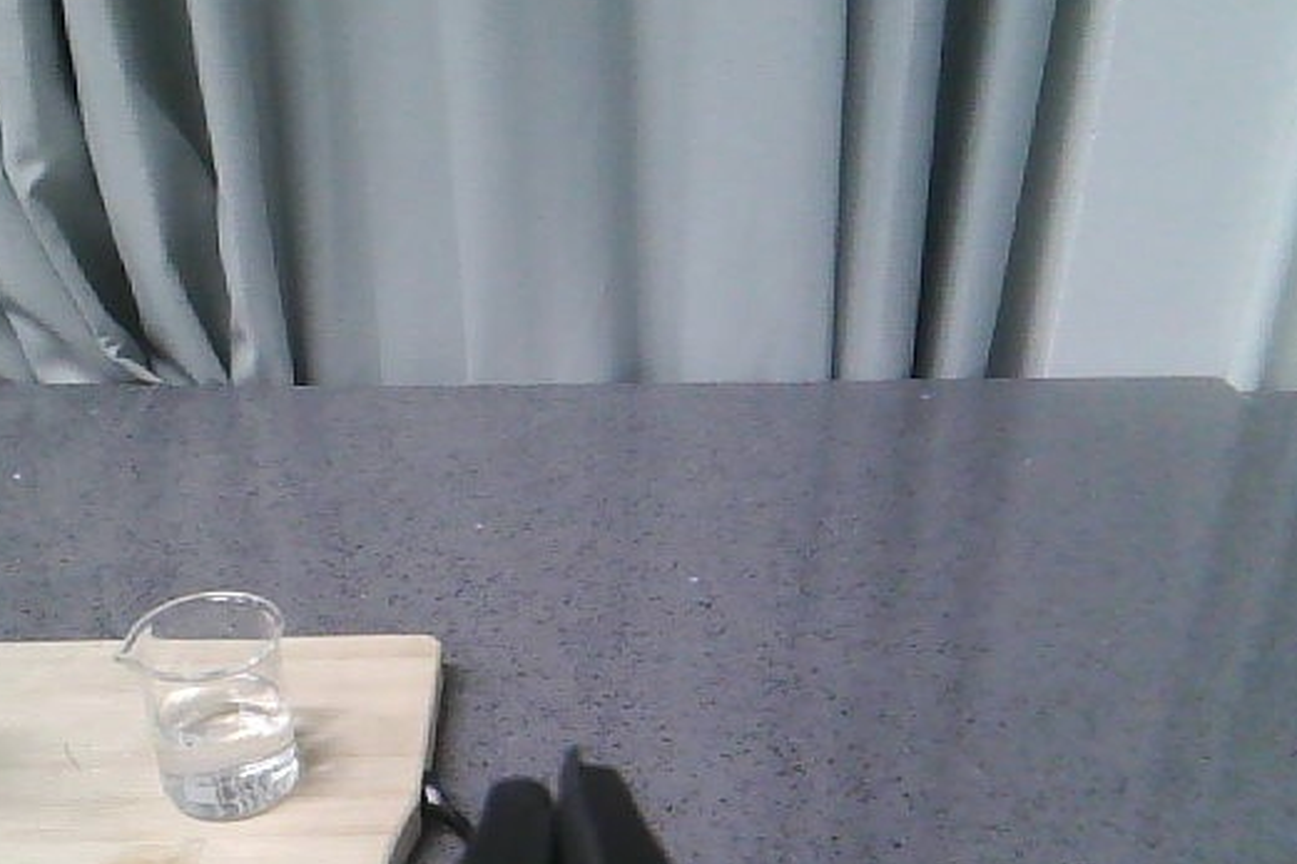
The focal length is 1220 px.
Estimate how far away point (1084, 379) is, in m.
0.774
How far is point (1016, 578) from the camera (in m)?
0.571
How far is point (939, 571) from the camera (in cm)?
57.9
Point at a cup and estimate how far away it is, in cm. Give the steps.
Location: (200, 656)
Endpoints: (195, 595), (221, 820)
Size in the image = sqrt((221 - 195)^2 + (820 - 595)^2) = 226 px
Actual size: about 7.5 cm
Distance from the camera = focal length * actual size / size in the image = 1220 * 7.5 / 226 = 40.5 cm
